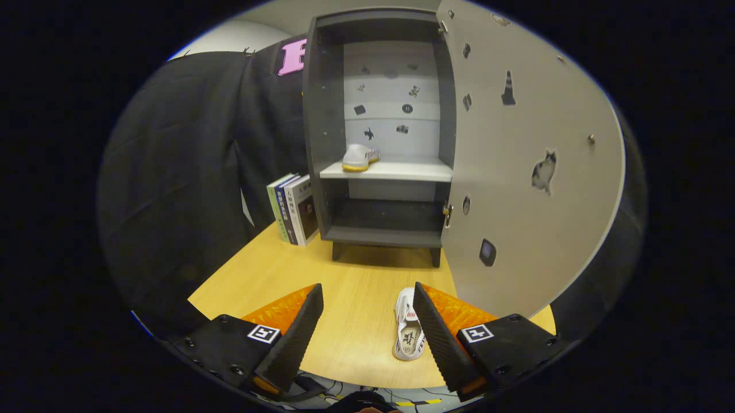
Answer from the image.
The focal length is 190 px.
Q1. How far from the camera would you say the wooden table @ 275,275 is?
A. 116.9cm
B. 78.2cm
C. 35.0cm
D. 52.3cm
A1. D

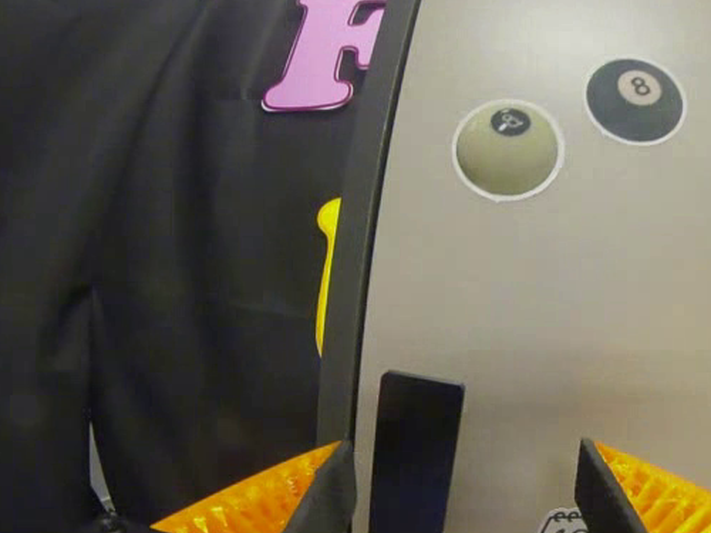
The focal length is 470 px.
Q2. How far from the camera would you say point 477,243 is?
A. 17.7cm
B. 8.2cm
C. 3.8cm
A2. A

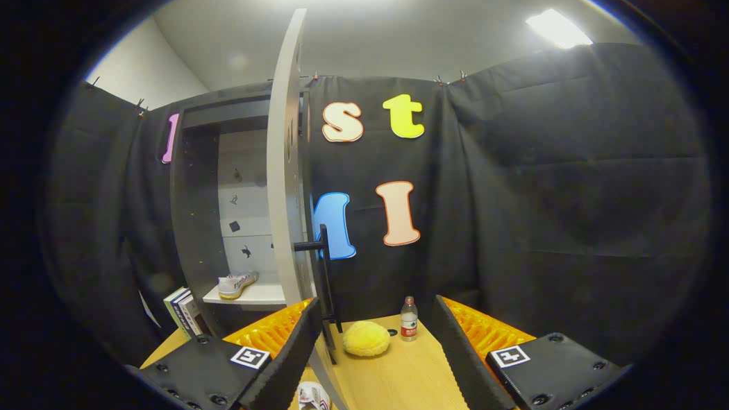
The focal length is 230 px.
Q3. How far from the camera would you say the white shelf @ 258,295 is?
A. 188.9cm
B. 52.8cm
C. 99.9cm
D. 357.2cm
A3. B

